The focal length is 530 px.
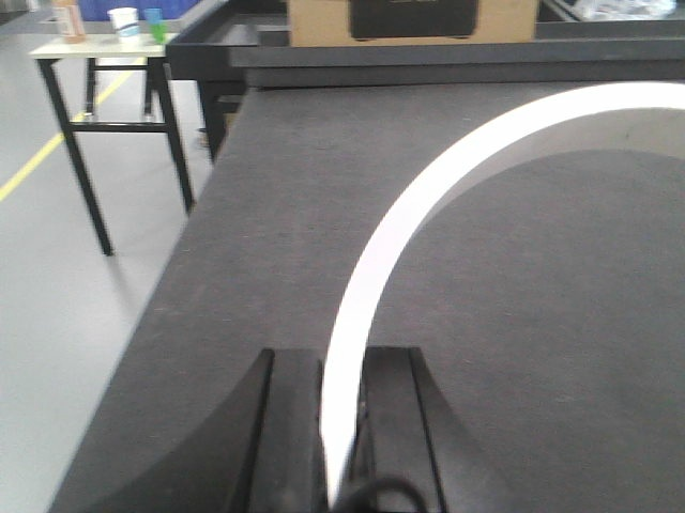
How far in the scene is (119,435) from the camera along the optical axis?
1.378 ft

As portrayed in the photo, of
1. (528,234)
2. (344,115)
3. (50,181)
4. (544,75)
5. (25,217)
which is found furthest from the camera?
(50,181)

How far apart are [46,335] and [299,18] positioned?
48.46 inches

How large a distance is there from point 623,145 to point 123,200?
7.665ft

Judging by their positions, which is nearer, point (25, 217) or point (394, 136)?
point (394, 136)

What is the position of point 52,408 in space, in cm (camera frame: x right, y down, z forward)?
(-72.1, 45.5, 138.2)

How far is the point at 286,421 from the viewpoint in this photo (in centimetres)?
8.8

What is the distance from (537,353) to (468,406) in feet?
0.297

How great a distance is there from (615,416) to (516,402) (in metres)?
0.071

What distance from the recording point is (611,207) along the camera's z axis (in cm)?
65.3

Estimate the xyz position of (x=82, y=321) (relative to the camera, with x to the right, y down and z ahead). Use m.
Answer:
(-0.774, 0.271, 1.661)

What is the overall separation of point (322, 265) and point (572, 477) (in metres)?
0.321

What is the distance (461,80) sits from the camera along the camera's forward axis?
1042 millimetres

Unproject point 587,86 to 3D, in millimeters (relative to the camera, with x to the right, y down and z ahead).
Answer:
(478, -277, 976)

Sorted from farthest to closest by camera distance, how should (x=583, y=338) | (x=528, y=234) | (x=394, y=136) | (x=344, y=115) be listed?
(x=344, y=115)
(x=394, y=136)
(x=528, y=234)
(x=583, y=338)

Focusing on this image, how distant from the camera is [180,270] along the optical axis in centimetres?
60.8

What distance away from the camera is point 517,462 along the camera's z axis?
0.367 meters

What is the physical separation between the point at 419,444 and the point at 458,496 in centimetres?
1.1

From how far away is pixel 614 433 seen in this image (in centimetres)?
38.4

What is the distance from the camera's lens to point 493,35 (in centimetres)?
102.5

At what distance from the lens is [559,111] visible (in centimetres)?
12.3

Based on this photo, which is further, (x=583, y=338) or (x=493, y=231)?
(x=493, y=231)

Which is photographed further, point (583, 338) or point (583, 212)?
point (583, 212)
